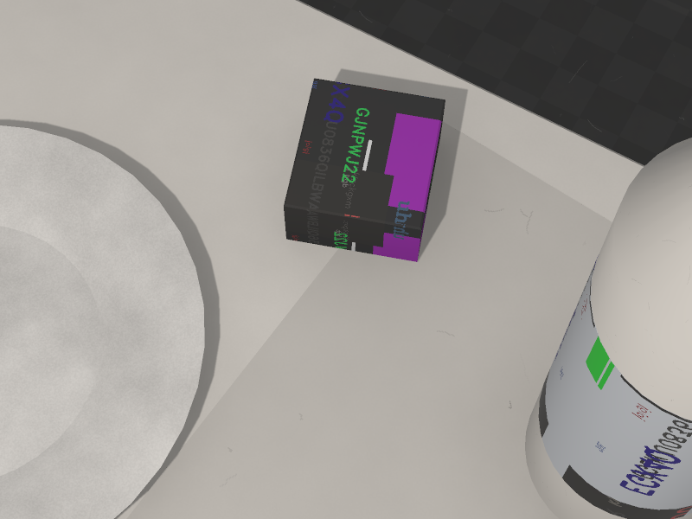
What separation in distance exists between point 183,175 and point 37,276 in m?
0.077

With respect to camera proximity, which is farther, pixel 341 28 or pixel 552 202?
pixel 341 28

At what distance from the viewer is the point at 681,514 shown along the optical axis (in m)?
0.461

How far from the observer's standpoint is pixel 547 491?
1.634ft

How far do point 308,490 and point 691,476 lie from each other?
0.528 feet

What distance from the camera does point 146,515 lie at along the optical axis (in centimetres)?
50.6

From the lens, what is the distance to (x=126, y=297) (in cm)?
53.5

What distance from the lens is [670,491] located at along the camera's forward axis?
0.429 meters

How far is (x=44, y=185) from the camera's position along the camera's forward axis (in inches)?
21.86

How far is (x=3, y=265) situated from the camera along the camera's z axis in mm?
547

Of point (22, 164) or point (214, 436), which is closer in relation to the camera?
point (214, 436)

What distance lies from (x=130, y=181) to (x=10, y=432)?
11.6 cm

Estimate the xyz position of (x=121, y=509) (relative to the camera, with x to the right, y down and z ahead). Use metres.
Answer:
(-0.085, 0.095, 0.492)

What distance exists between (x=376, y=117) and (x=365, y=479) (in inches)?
5.93

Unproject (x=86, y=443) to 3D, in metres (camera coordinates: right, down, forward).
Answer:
(-0.102, 0.072, 0.509)

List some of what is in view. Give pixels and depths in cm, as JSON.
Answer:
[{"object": "box", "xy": [363, 169], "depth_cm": 53.5}]

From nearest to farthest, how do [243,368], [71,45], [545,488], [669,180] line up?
1. [669,180]
2. [545,488]
3. [243,368]
4. [71,45]

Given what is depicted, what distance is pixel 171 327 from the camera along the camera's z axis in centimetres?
52.6
